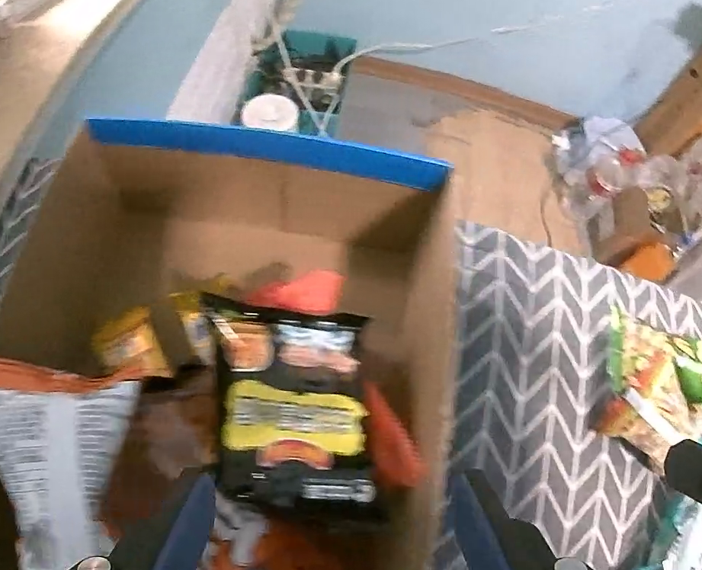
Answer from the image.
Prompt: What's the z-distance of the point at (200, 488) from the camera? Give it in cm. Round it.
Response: 10 centimeters

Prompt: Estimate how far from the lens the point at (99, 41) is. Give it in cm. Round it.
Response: 40 centimeters

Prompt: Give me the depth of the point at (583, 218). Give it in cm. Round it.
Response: 126 centimeters

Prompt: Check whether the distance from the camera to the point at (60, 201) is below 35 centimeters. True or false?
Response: true

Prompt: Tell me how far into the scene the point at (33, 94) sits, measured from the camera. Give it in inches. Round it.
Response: 13 inches

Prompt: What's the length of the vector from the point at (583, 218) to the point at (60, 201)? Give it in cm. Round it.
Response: 134 centimeters

